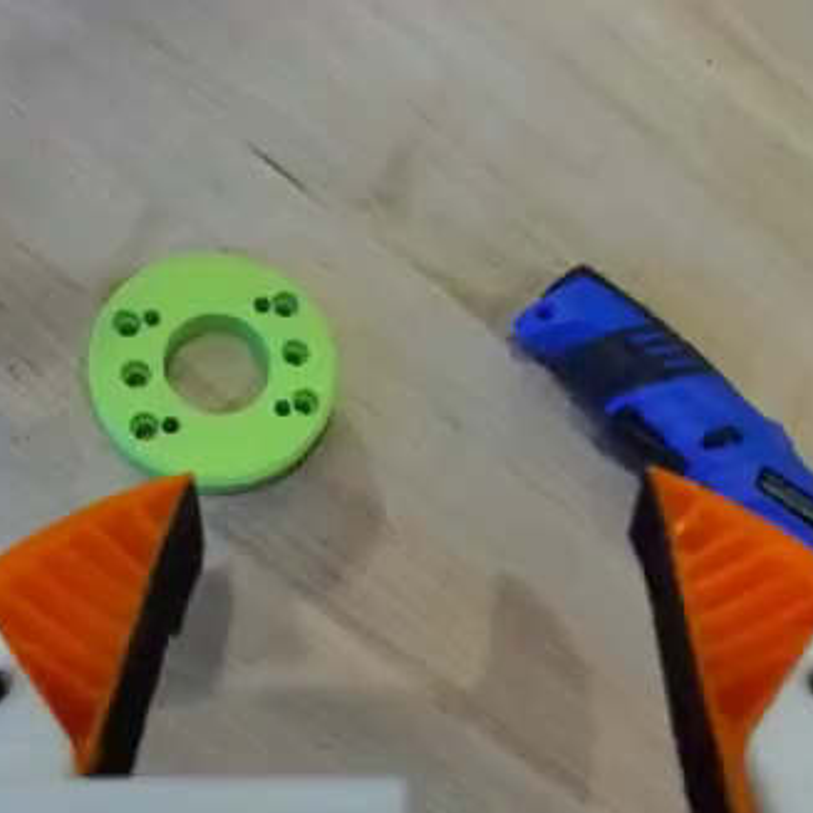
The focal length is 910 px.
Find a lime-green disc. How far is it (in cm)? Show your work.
Location: (202, 293)
Edges: (87, 371), (335, 371)
Size in the image = 335 - 87 = 248 px
Physical size ~ 8.7 cm
Depth = focal length * physical size / size in the image = 910 * 8.7 / 248 = 31.9 cm
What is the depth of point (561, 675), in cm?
35.2
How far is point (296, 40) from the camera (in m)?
0.392
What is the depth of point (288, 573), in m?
0.334
